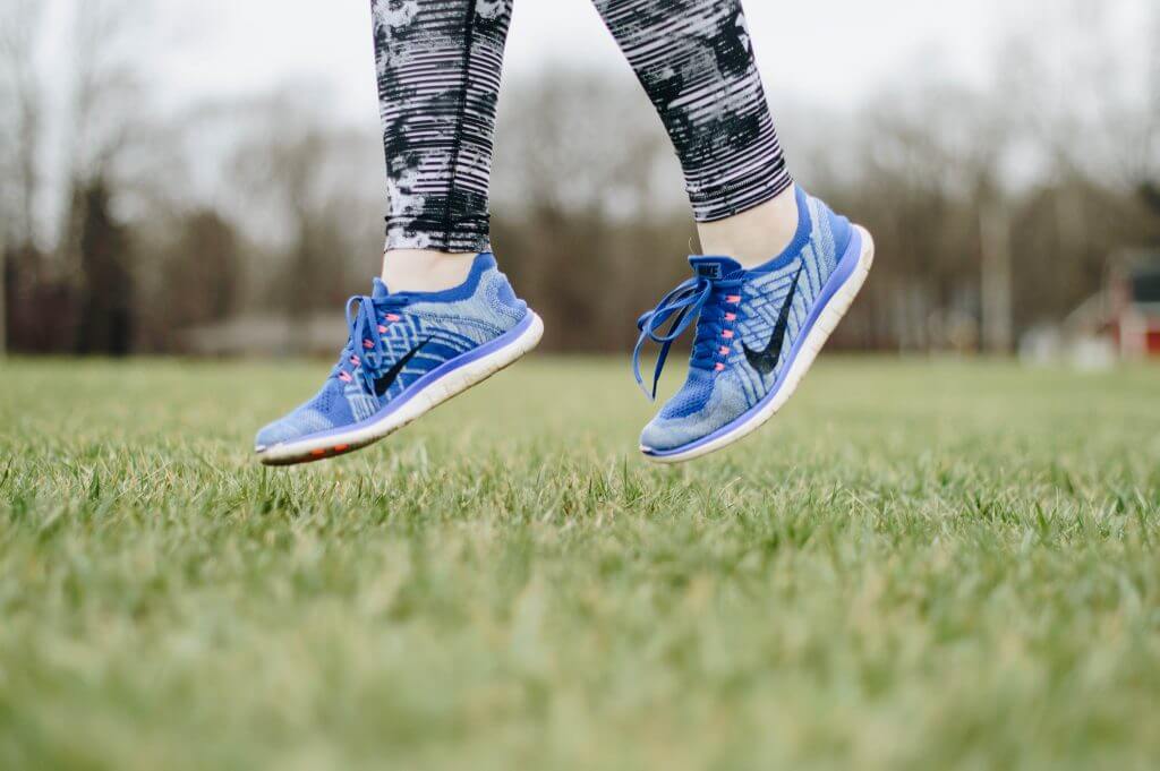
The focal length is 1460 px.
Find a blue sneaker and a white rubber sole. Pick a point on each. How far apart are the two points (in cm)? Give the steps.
Blue sneaker: pixel (404, 363), depth: about 117.7 cm
White rubber sole: pixel (408, 408), depth: about 115.5 cm
Difference in the image plane: about 3.7 cm
Depth difference = 117.7 - 115.5 = 2.2 cm
Distance = sqrt(difference in the image plane^2 + depth difference^2) = sqrt(3.7^2 + 2.2^2) = 4.3 cm
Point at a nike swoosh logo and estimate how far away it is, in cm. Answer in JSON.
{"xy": [776, 337], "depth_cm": 121.3}
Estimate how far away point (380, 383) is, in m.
1.170
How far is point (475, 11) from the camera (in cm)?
117.0
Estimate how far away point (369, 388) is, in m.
1.168
